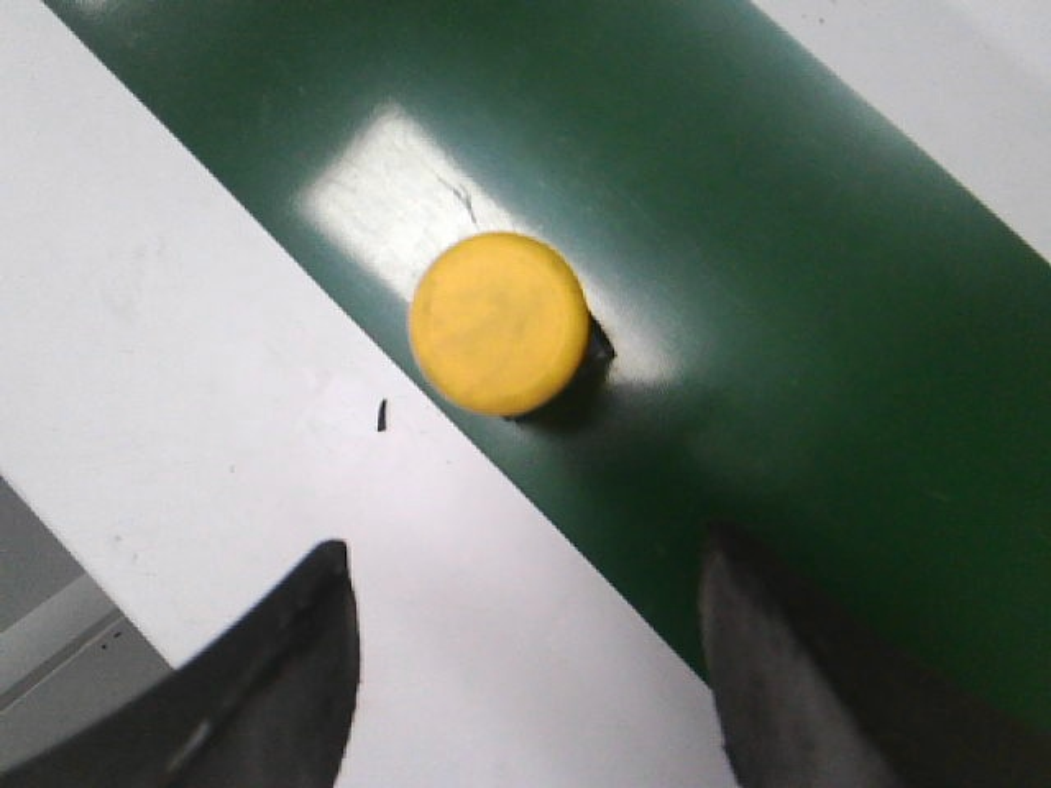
To fit around the yellow button at (498, 316), the fingers should spread 3cm.
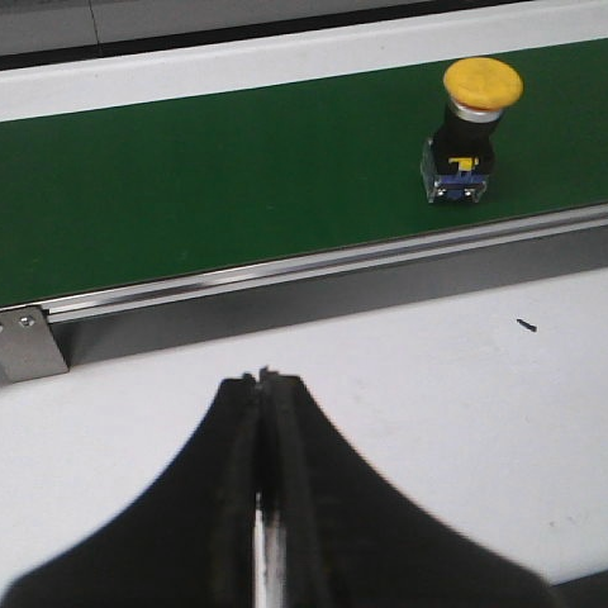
To fit around the larger bright yellow round button at (481, 82), the fingers should spread 4cm.
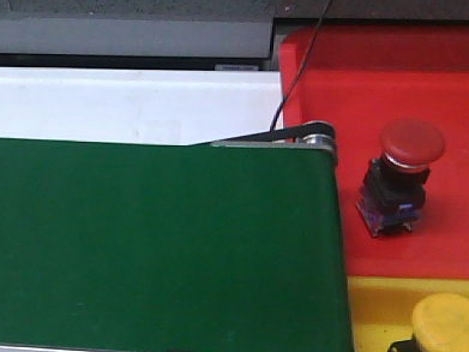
To fit around the red button at (415, 143), the fingers should spread 4cm.
